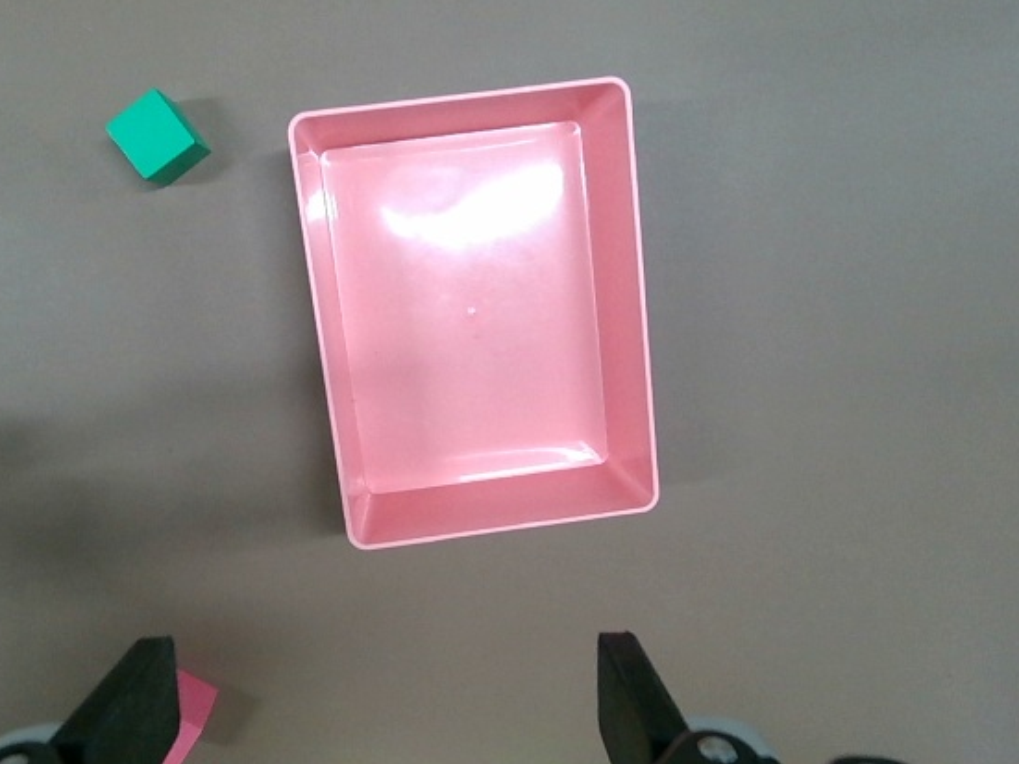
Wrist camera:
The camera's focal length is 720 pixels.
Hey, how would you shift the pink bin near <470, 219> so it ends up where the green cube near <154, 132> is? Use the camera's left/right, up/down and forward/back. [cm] 24.0 cm to the left, 5.0 cm up and 6.9 cm back
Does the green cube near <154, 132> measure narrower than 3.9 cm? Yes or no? No
